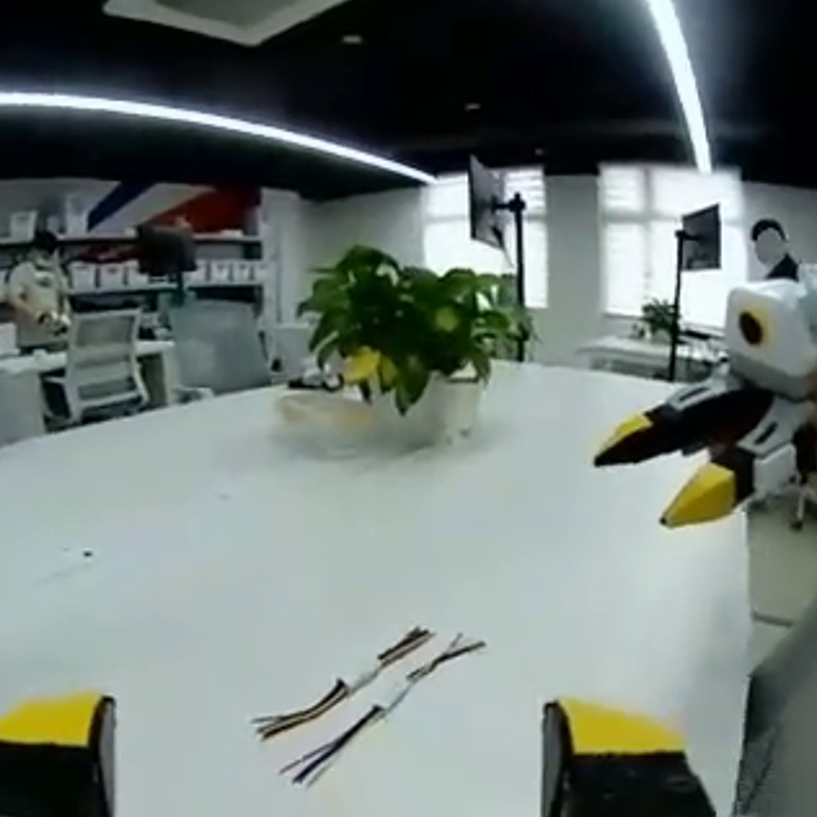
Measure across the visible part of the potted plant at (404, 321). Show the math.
Actual size ≈ 32.7 cm
Edges: (318, 274), (490, 369)
Apparent size = √((490 - 318)² + (369 - 274)²) = 196 px
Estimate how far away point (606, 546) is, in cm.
52.5
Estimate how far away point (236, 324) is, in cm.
280.4
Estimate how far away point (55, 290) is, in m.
3.770
